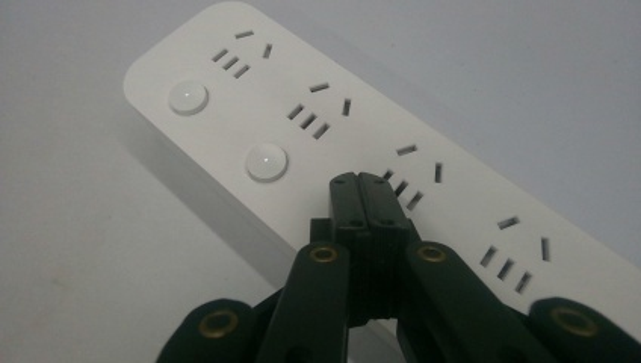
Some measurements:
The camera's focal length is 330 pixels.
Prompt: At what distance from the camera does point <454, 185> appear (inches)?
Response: approximately 4.5 inches

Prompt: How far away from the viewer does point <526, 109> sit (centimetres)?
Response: approximately 16.2 centimetres

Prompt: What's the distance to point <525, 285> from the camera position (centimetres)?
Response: approximately 10.2 centimetres

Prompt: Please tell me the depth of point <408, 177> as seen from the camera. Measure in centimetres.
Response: approximately 11.4 centimetres

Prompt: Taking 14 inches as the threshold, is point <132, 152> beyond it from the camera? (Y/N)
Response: N

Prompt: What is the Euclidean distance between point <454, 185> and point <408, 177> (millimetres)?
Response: approximately 16 millimetres

